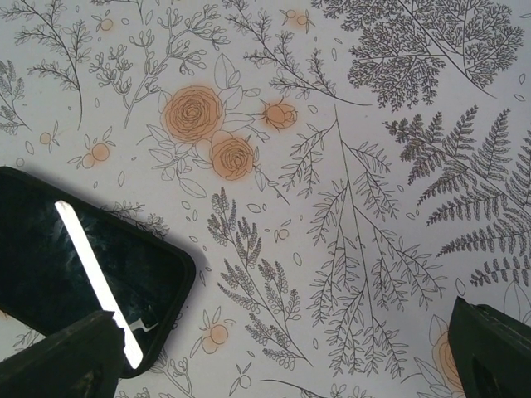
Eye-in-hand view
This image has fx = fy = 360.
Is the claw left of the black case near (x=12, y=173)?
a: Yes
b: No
b
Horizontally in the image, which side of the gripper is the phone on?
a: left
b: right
a
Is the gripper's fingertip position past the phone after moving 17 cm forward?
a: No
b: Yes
b
